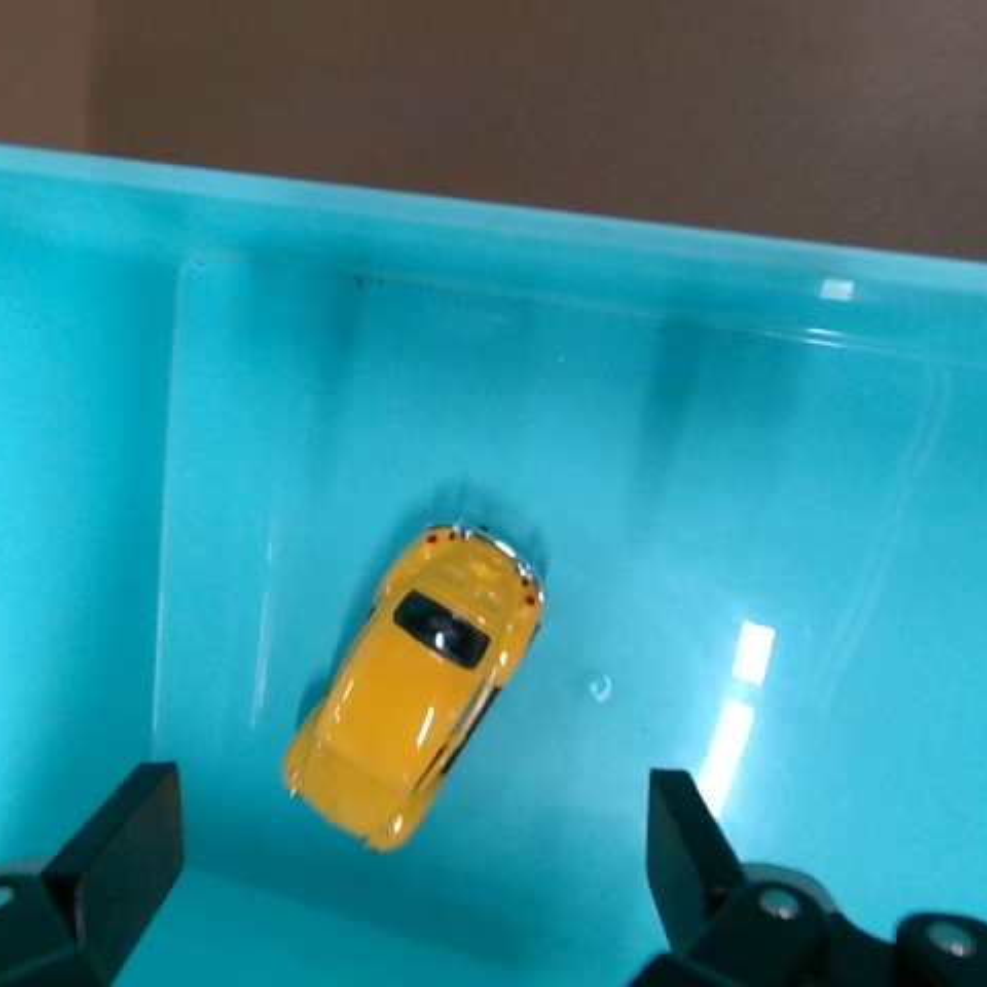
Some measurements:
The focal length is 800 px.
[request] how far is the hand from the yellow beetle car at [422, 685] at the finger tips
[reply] 5.2 centimetres
